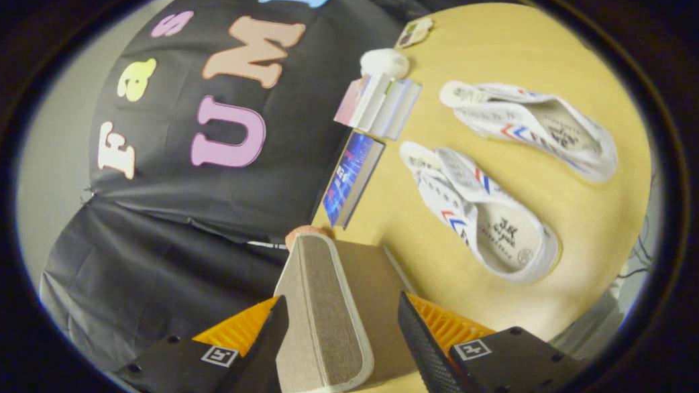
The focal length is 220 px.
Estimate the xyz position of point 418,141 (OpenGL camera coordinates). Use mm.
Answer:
(139, 130, -419)

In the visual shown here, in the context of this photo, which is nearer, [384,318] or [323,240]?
[384,318]

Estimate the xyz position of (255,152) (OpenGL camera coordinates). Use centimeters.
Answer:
(-38.2, 21.3, -82.9)

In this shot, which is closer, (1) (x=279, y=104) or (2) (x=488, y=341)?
(2) (x=488, y=341)

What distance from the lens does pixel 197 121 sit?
69.0 cm

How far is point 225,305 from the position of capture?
62.9 cm

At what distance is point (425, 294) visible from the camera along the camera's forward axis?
0.930ft

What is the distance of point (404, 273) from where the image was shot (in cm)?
33.8

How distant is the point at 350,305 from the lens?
22.2cm

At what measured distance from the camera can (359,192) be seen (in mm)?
562

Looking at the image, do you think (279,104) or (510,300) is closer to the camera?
(510,300)

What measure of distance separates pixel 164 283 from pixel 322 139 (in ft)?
3.06

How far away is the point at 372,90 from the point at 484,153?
12.20 inches

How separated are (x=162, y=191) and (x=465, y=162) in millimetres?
1139

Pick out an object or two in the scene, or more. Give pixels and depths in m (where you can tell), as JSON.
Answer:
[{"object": "table", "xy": [551, 53]}, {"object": "box lid", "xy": [329, 313], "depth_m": 0.201}]

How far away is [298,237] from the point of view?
32.8cm

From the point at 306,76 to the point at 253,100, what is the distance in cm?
23.2

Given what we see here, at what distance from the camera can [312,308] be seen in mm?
201
